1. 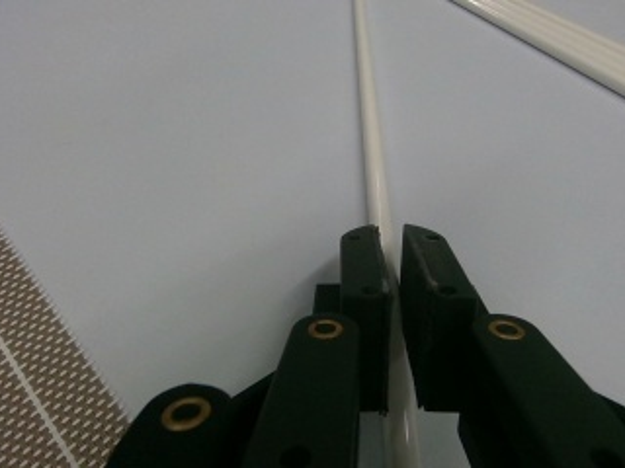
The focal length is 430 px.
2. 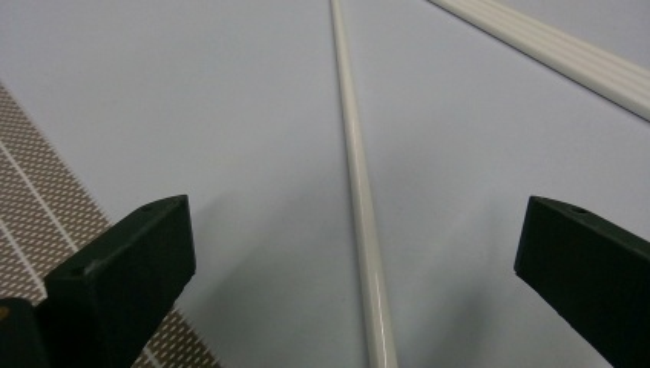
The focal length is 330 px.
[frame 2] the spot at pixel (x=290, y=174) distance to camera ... 12.8 cm
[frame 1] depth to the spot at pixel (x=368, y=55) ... 16.3 cm
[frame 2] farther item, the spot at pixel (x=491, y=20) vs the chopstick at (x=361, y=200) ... The spot at pixel (x=491, y=20)
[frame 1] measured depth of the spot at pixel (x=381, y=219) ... 12.3 cm
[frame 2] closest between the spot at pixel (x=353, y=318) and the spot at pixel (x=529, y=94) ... The spot at pixel (x=353, y=318)
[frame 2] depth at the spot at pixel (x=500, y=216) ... 12.1 cm
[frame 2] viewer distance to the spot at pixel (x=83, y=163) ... 12.7 cm
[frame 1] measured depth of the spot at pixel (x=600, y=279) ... 11.1 cm
